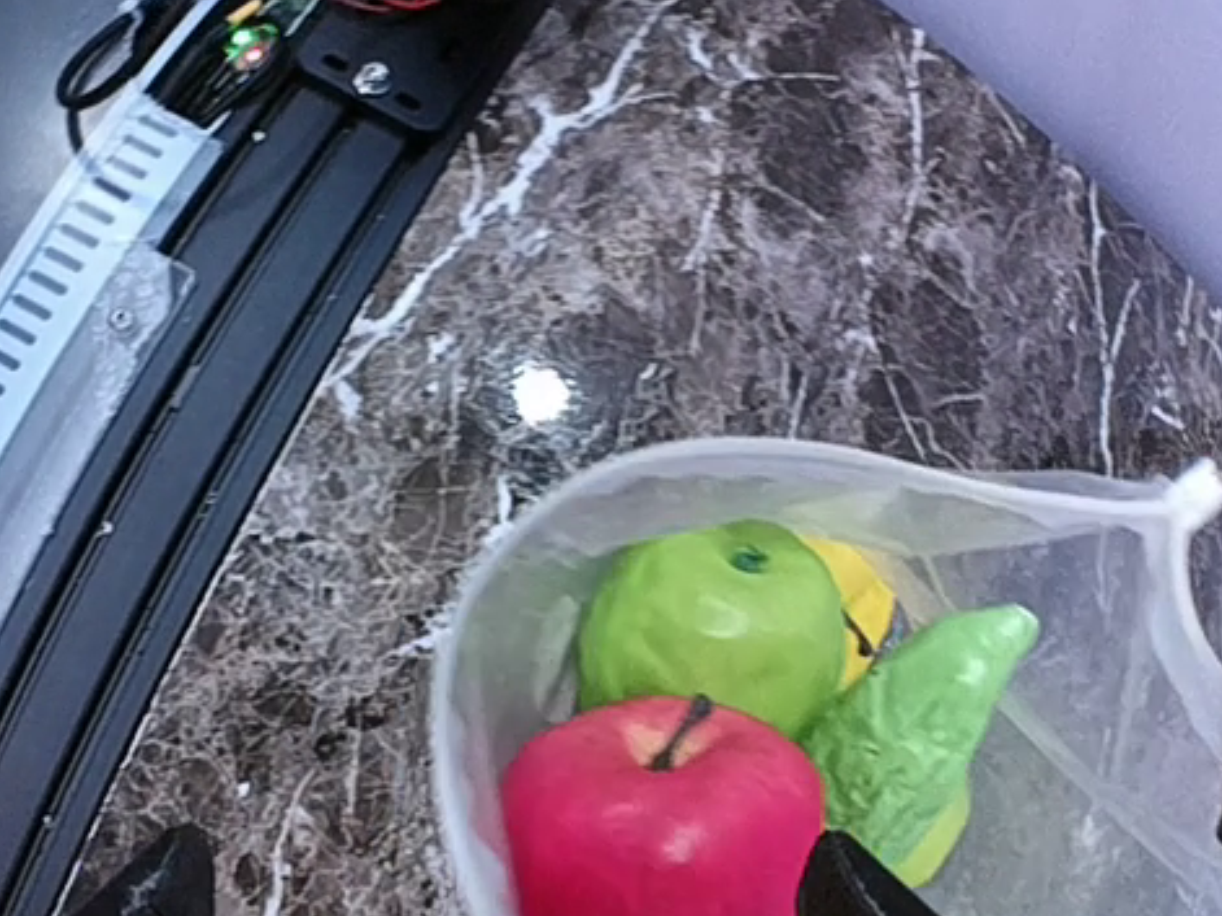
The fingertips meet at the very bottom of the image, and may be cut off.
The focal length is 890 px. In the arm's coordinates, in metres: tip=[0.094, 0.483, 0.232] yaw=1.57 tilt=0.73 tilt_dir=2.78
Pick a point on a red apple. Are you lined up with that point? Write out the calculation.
Red apple: pixel (665, 818)
Going straight down, the gripper lands at: (327, 714)
Gap right in the image ≈ 0.046 m
Gap up in the image ≈ -0.006 m
Image right, in the arm's axes = (cos(yaw), sin(yaw)) = (cos(1.57), sin(1.57)) = (0.001, 1.000)
Image up, in the arm's axes = (-sin(yaw), cos(yaw)) = (-1.000, 0.001)
Move = gap right * image right + gap up * image up = 0.046 * (0.001, 1.000) + (-0.006) * (-1.000, 0.001) = (0.006, 0.046) m
Target = tip + move = (0.094, 0.483) + (0.006, 0.046) = (0.100, 0.529) m
Length of the move = sqrt(0.006^2 + 0.046^2) = 0.046 m
Lined up (within 0.02 m)? 0.046 >= 0.02, so no
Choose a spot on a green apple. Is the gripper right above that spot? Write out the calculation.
Green apple: pixel (722, 613)
Going straight down, the gripper lands at: (327, 714)
Gap right in the image ≈ 0.083 m
Gap up in the image ≈ 0.033 m
Image right, in the arm's axes = (cos(yaw), sin(yaw)) = (cos(1.57), sin(1.57)) = (0.001, 1.000)
Image up, in the arm's axes = (-sin(yaw), cos(yaw)) = (-1.000, 0.001)
Move = gap right * image right + gap up * image up = 0.083 * (0.001, 1.000) + 0.033 * (-1.000, 0.001) = (-0.033, 0.083) m
Target = tip + move = (0.094, 0.483) + (-0.033, 0.083) = (0.061, 0.566) m
Length of the move = sqrt((-0.033)^2 + 0.083^2) = 0.089 m
Lined up (within 0.02 m)? 0.089 >= 0.02, so no
